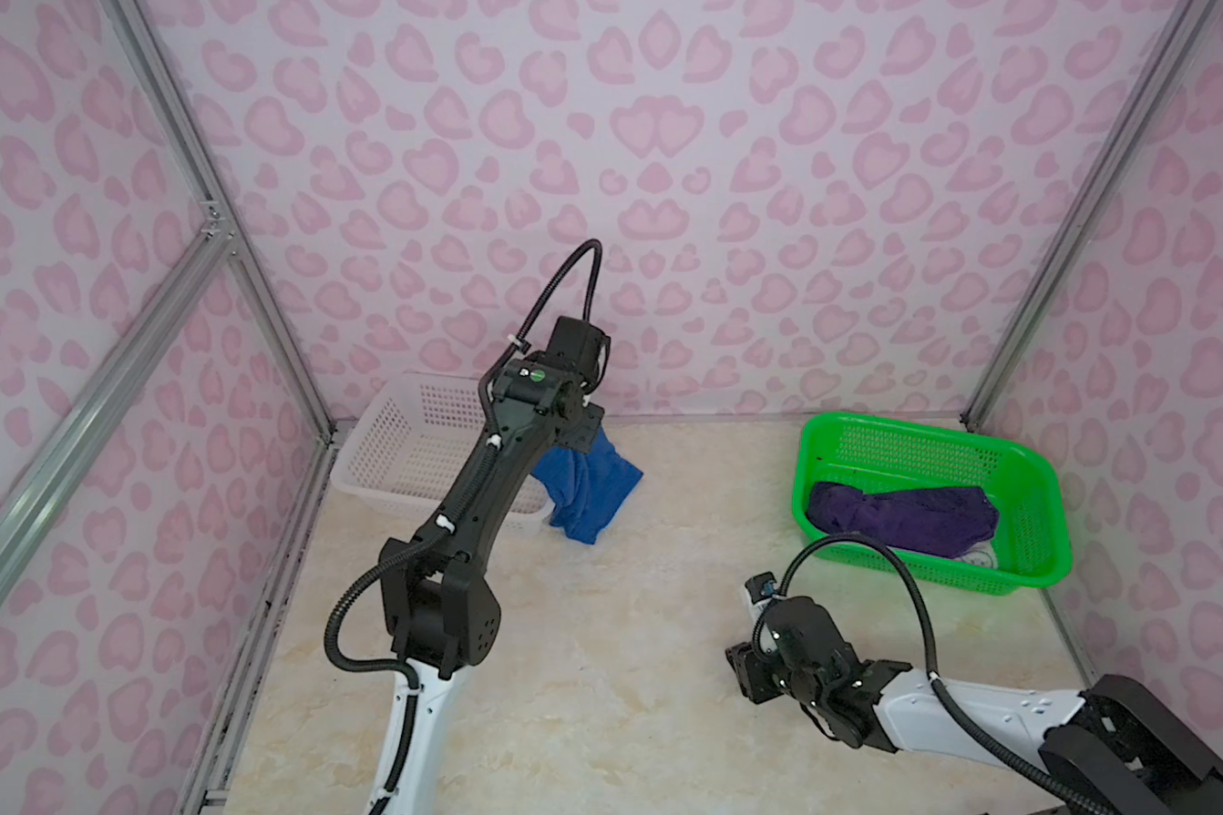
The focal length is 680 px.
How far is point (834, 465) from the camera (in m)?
1.15
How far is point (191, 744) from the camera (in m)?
0.90
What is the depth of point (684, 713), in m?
0.90
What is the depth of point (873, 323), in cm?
111.9
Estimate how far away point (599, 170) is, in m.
0.93
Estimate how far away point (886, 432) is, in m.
1.09
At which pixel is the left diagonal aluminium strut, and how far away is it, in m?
(199, 257), 0.881 m
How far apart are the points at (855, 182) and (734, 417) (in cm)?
44.7
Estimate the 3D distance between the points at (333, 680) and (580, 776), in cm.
36.0
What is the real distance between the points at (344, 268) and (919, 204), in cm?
84.4
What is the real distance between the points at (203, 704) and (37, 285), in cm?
55.9
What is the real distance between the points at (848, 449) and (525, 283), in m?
0.59
